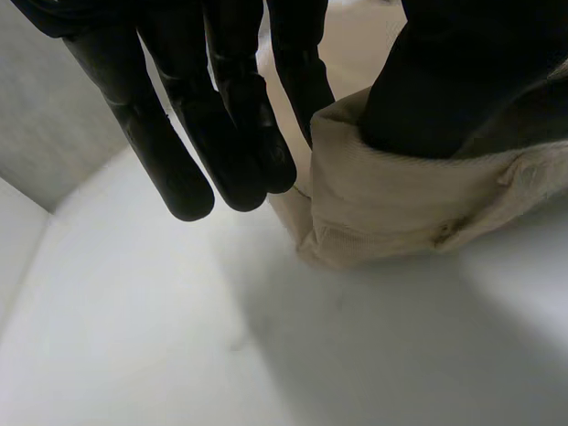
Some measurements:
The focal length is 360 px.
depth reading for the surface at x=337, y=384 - 16.6 centimeters
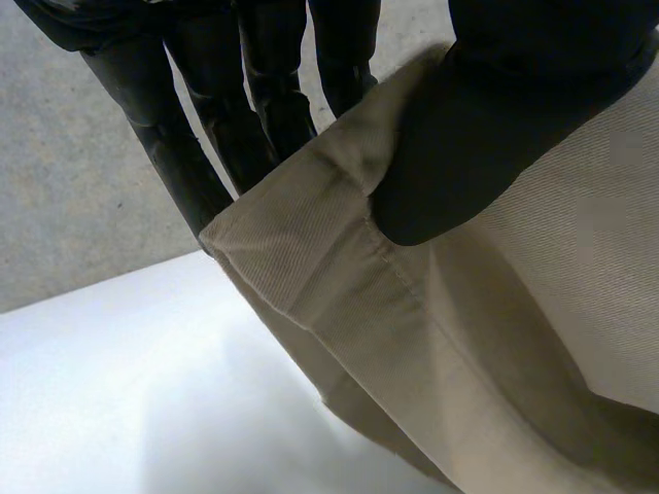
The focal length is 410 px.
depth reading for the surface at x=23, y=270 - 55.1 centimeters
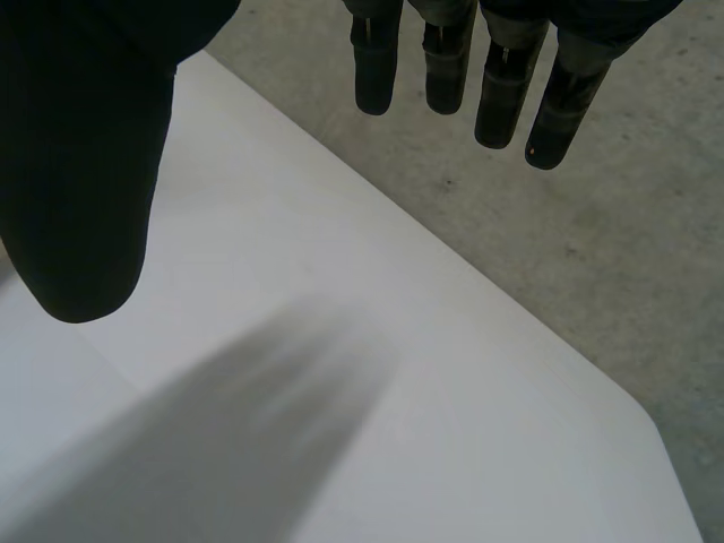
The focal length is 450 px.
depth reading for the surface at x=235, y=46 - 74.6 centimeters
